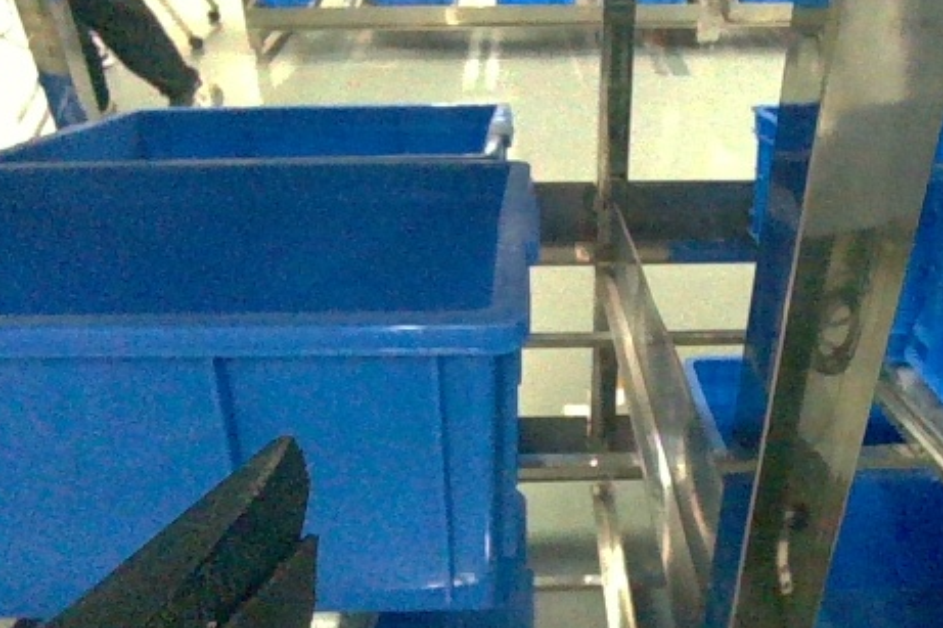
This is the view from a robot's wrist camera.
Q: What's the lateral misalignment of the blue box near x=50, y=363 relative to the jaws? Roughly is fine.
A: left by 244 millimetres
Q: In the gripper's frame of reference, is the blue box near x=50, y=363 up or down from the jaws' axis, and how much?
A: down by 157 millimetres
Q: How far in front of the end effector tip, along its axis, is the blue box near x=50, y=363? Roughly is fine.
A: 221 millimetres
